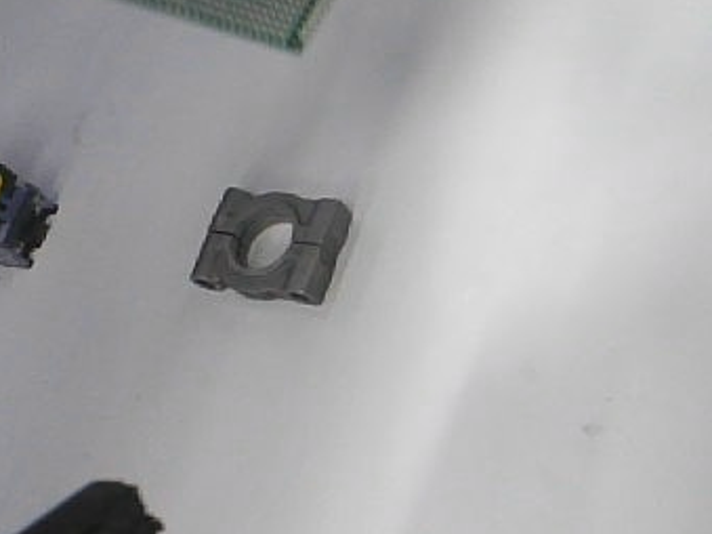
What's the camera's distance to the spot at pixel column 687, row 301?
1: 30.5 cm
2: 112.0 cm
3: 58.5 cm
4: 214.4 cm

1

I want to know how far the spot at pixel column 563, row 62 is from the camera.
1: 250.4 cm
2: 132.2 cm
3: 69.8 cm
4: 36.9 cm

4

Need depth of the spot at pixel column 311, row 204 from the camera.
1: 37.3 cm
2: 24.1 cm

1

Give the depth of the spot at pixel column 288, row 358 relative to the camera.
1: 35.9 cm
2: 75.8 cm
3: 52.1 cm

1

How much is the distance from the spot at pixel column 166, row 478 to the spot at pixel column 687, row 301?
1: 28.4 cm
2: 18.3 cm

2

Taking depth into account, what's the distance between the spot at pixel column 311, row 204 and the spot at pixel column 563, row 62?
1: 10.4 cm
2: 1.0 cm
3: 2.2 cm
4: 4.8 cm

1

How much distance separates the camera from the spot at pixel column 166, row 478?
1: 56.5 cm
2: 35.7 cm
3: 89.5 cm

2

